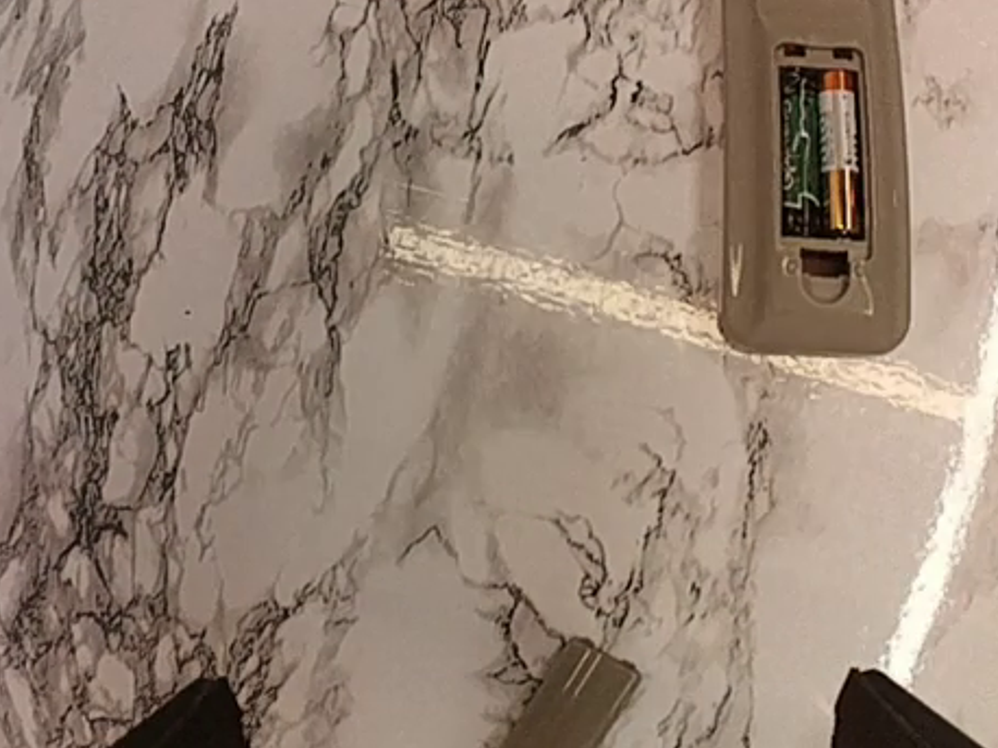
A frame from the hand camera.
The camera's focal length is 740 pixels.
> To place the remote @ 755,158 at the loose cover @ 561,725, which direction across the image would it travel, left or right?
left
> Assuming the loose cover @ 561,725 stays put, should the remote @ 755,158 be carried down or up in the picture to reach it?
down
